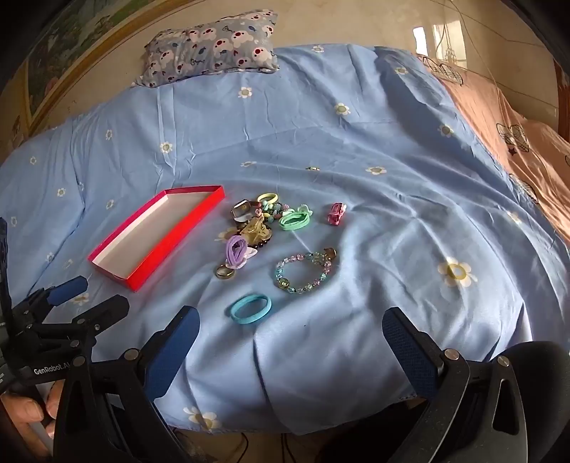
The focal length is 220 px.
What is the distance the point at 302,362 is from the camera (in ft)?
0.561

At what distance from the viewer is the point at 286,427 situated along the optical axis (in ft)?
0.532

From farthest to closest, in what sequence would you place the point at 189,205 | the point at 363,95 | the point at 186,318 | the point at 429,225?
the point at 363,95, the point at 189,205, the point at 429,225, the point at 186,318

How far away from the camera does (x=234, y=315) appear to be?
20.2 cm

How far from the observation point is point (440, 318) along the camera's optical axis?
163mm

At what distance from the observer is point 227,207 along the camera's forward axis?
1.351 ft

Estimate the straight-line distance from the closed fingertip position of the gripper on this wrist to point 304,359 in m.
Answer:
0.077

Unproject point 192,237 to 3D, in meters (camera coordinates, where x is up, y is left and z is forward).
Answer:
(0.012, 0.168, 0.351)

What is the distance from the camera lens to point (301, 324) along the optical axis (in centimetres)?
19.2

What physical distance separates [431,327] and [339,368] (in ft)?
0.304

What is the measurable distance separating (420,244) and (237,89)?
714 mm

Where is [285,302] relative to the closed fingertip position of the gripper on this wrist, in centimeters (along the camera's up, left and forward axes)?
(-2.0, 0.5, 7.7)

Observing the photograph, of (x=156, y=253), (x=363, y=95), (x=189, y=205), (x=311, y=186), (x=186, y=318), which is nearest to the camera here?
(x=186, y=318)

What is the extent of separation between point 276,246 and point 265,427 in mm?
219

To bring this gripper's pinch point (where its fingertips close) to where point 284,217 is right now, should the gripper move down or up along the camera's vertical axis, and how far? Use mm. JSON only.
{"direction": "up", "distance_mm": 76}

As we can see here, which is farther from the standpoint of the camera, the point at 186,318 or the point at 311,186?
the point at 311,186

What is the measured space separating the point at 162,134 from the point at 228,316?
0.708 m

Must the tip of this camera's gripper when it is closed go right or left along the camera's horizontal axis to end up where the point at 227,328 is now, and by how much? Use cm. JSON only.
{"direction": "left", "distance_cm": 6.1}

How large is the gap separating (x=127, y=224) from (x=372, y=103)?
779 millimetres

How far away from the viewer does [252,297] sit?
21.6 cm

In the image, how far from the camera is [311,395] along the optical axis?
0.158m

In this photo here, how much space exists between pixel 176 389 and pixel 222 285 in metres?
0.130

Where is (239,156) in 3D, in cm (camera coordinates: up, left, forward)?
(25.9, 14.8, 60.3)

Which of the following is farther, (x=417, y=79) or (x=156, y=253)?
(x=417, y=79)

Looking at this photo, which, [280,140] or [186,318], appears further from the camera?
[280,140]

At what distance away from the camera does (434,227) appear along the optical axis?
25.5 cm

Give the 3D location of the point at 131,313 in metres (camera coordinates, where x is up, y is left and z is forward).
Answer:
(-0.091, 0.206, 0.220)
